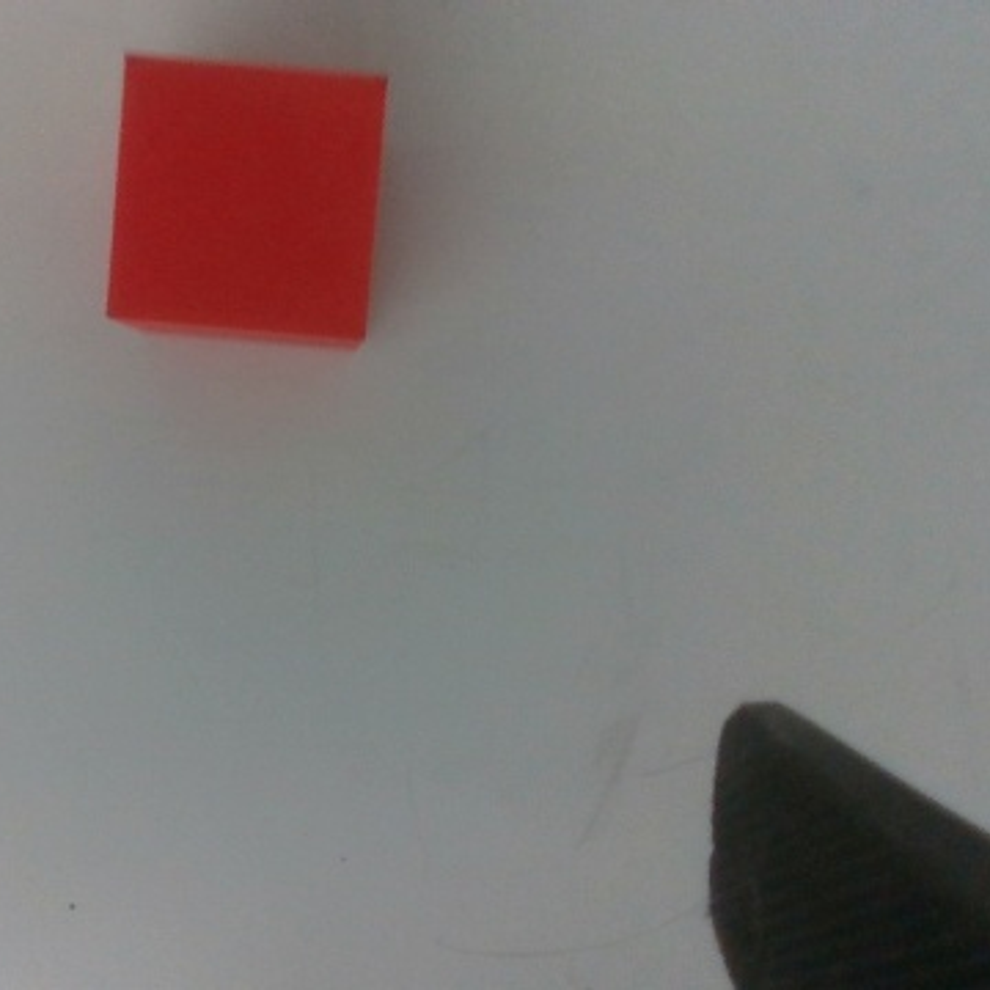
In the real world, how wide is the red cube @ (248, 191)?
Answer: Close to 4.8 centimetres.
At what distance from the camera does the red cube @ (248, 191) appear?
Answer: About 22.7 centimetres from the camera.
